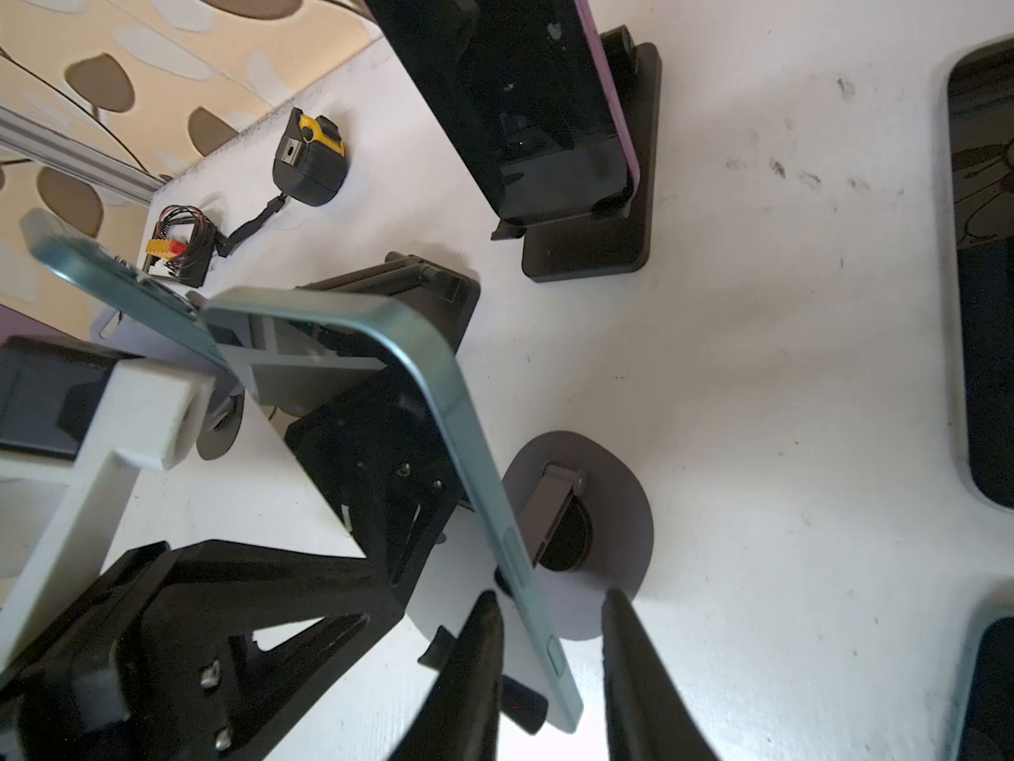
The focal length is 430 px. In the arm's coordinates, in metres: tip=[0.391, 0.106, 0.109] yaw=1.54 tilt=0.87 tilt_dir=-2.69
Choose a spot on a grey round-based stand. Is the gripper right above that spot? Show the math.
Grey round-based stand: at (602, 540)
Spot straight below the gripper: (661, 556)
Error right in the image ~ -0.027 m
Error up in the image ~ 0.004 m
Image right, in the arm's axes = (cos(yaw), sin(yaw)) = (cos(1.54), sin(1.54)) = (0.031, 1.000)
Image up, in the arm's axes = (-sin(yaw), cos(yaw)) = (-1.000, 0.031)
Move = error right * image right + error up * image up = -0.027 * (0.031, 1.000) + 0.004 * (-1.000, 0.031) = (-0.005, -0.027) m
New position = tip + move = (0.391, 0.106) + (-0.005, -0.027) = (0.386, 0.079) m
Length of the move = sqrt((-0.005)**2 + (-0.027)**2) = 0.027 m
Lined up (within 0.02 m)? 0.027 >= 0.02, so no
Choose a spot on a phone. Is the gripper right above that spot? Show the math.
Phone: at (505, 65)
Spot straight below the gripper: (661, 556)
Error right in the image ~ -0.018 m
Error up in the image ~ 0.157 m
Image right, in the arm's axes = (cos(yaw), sin(yaw)) = (cos(1.54), sin(1.54)) = (0.031, 1.000)
Image up, in the arm's axes = (-sin(yaw), cos(yaw)) = (-1.000, 0.031)
Move = error right * image right + error up * image up = -0.018 * (0.031, 1.000) + 0.157 * (-1.000, 0.031) = (-0.158, -0.013) m
New position = tip + move = (0.391, 0.106) + (-0.158, -0.013) = (0.233, 0.093) m
Length of the move = sqrt((-0.158)**2 + (-0.013)**2) = 0.159 m
Lined up (within 0.02 m)? 0.159 >= 0.02, so no
